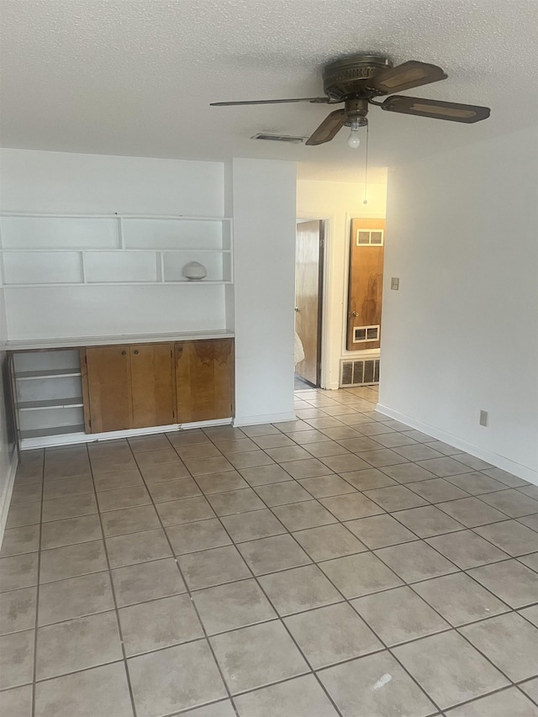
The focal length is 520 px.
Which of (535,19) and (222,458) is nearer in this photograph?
(535,19)

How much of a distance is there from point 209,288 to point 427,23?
3.27 m

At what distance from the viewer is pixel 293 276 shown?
4.82m

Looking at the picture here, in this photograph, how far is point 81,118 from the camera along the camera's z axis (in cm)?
321

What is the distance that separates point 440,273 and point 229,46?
2771 mm

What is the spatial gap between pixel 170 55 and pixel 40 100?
104 centimetres

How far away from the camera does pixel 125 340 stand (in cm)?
438

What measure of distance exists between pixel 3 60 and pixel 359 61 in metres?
1.57

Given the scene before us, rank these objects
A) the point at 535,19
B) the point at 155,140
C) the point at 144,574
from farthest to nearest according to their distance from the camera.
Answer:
the point at 155,140 > the point at 144,574 > the point at 535,19

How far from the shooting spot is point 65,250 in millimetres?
4238

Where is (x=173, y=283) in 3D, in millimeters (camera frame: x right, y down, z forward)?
(-836, -655, 4516)

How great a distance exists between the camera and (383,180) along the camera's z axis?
554 cm

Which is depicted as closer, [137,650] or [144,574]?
[137,650]

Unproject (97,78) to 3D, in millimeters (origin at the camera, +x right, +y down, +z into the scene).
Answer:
(-838, -1364, 2512)

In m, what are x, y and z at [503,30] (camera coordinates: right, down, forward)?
(0.91, -1.28, 2.01)

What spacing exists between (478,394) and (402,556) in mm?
1757

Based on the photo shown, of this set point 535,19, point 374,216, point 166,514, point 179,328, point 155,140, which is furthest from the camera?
point 374,216

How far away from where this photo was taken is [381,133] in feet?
11.6

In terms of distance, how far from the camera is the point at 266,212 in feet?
15.3

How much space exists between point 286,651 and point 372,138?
10.7ft

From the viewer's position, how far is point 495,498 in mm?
3355

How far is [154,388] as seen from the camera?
4477 millimetres

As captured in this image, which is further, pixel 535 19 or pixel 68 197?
pixel 68 197
